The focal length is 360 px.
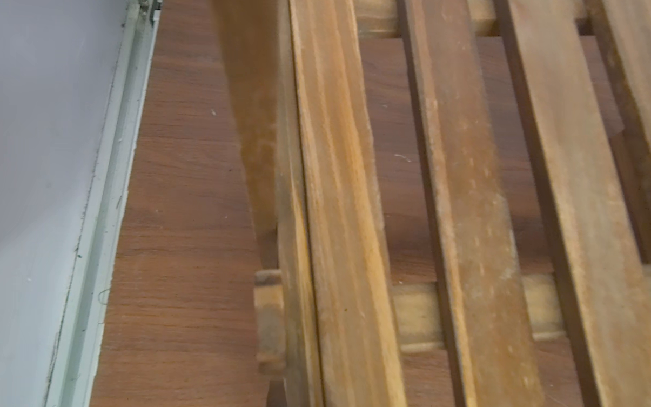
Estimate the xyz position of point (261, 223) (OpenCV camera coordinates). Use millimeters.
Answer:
(-15, 5, 85)

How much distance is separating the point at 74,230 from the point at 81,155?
53mm

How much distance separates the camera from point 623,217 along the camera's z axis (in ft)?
0.395

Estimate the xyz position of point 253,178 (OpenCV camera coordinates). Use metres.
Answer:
(-0.014, -0.004, 0.068)

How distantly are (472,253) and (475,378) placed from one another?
33mm

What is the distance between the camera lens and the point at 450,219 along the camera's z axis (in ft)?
0.379

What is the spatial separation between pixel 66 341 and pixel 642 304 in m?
0.309

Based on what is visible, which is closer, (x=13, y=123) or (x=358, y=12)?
(x=358, y=12)

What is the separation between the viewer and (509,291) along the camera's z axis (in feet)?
0.358

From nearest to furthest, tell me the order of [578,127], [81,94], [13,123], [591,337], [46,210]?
1. [591,337]
2. [578,127]
3. [13,123]
4. [46,210]
5. [81,94]

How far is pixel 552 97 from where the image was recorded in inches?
5.21

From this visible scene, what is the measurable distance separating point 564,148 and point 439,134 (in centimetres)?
4.0

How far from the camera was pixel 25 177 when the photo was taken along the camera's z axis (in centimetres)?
20.9

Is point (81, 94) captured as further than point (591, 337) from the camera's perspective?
Yes

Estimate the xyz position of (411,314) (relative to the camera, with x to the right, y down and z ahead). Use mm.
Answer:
(25, 31, 107)

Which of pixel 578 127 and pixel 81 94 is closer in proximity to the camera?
pixel 578 127

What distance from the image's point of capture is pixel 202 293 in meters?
0.248

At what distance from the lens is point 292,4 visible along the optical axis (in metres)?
0.131

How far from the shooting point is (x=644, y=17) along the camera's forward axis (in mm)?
144

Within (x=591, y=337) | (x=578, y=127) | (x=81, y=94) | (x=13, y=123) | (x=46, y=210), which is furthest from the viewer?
(x=81, y=94)

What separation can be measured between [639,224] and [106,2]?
1.193 ft

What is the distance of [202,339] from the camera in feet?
0.781
